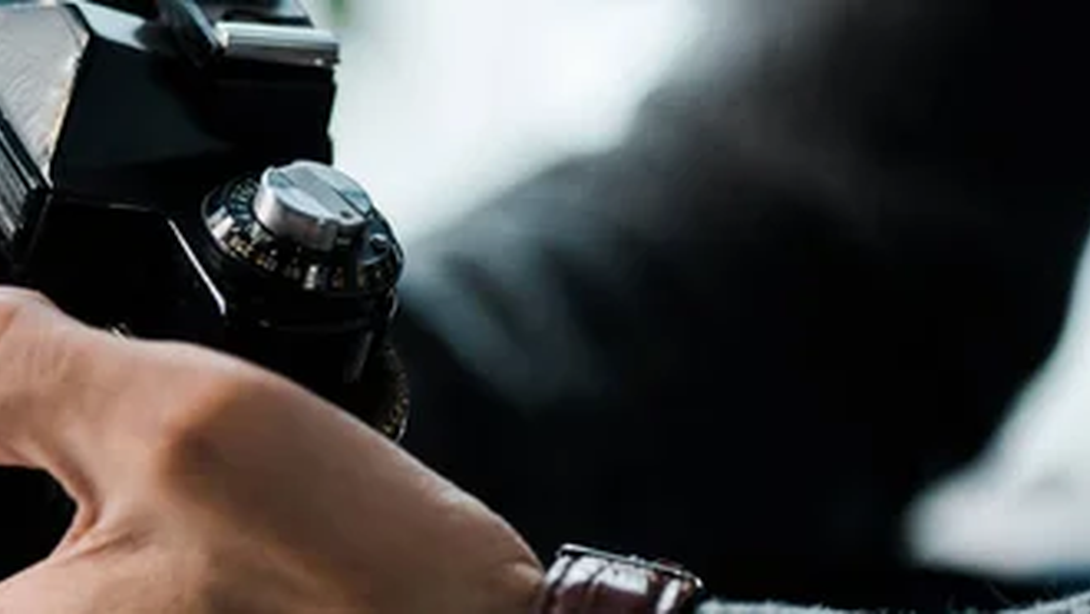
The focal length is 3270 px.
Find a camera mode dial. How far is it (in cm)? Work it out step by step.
Position in the image: (305, 229)
Endpoints: (209, 199), (401, 262)
Apparent span = √((401 − 209)² + (262 − 199)²) = 202 px
True span ≈ 2.7 cm
Depth = focal length × true span / apparent span = 3270 × 2.7 / 202 = 43.7 cm
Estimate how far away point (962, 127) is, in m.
0.544
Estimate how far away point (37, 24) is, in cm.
47.0
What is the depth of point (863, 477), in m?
0.552
